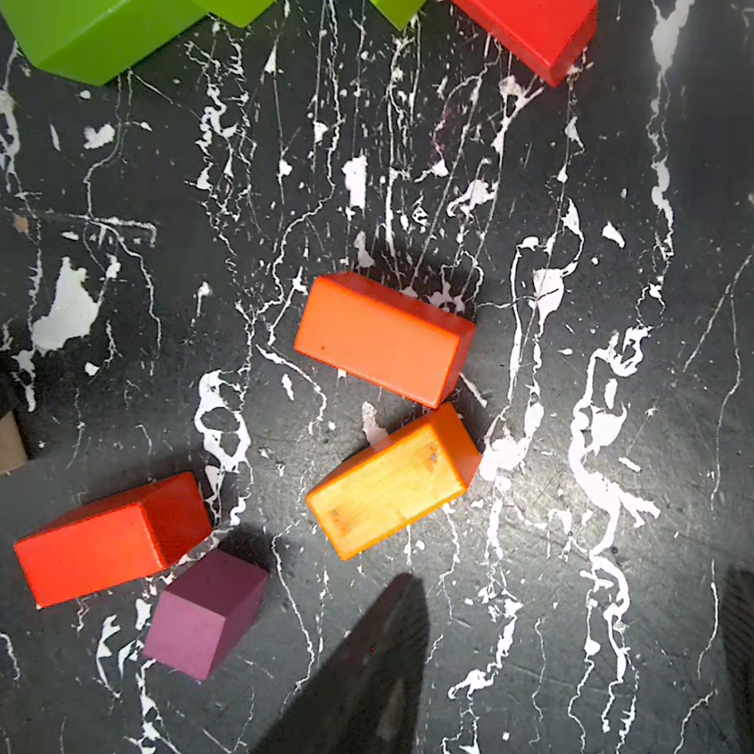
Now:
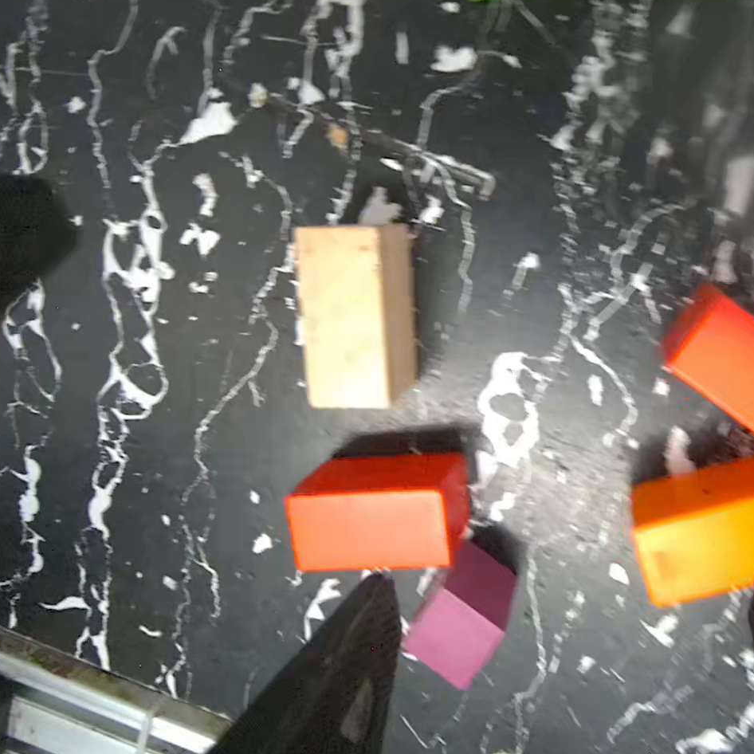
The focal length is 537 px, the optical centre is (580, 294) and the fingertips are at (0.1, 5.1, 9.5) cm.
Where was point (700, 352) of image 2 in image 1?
[316, 331]
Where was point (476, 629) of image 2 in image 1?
[203, 622]
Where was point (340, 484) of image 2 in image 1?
[62, 521]
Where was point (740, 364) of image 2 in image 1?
[352, 332]
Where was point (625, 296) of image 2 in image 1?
[289, 299]
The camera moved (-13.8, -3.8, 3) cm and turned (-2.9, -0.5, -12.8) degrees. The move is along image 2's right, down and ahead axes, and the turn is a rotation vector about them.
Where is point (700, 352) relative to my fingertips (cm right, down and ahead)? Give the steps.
In image 1: (316, 331)
Lens distortion: small
With the camera's turn undone = (316, 331) rotated by (2.9, 0.5, 12.8) degrees = (323, 245)
Parallax in x = 323 - 700 = -377 px
Pixels from centre = 323 - 580 = -257 px
Depth = (focal length * move right - pixels from centre * move ahead) / parallax = (537 * (-13.8) - (-257) * 3) / (-377) = (-7410.6 - (-771)) / (-377) = -6639.6 / (-377) = 17.6 cm
Right of the camera = (x - centre x) * depth / focal length = (700 - 580) * 17.6 / 537 = 3.9 cm
Down from the camera = (y - centre y) * depth / focal length = (352 - 294) * 17.6 / 537 = 1.9 cm
From the fingertips = (right, down, depth) - fingertips = (3.9, 1.9, 17.6) - (0.1, 5.1, 9.5) = (3.8, -3.2, 8.1) cm
If I closed now, would that point be between the fingertips? no
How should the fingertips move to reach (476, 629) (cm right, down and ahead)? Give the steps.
In image 1: (203, 622)
Lens distortion: small
With the camera's turn undone = (203, 622) rotated by (2.9, 0.5, 12.8) degrees = (161, 497)
Parallax in x = 161 - 476 = -315 px
Pixels from centre = 161 - 580 = -419 px
Depth = (focal length * move right - pixels from centre * move ahead) / parallax = (537 * (-13.8) - (-419) * 3) / (-315) = (-7410.6 - (-1257)) / (-315) = -6153.6 / (-315) = 19.5 cm
Right of the camera ~ -3.8 cm
Down from the camera ~ 11.3 cm
From the fingertips = (right, down, depth) - fingertips = (-3.8, 11.3, 19.5) - (0.1, 5.1, 9.5) = (-3.9, 6.2, 10.0) cm
If I closed now, would that point be between the fingertips? no
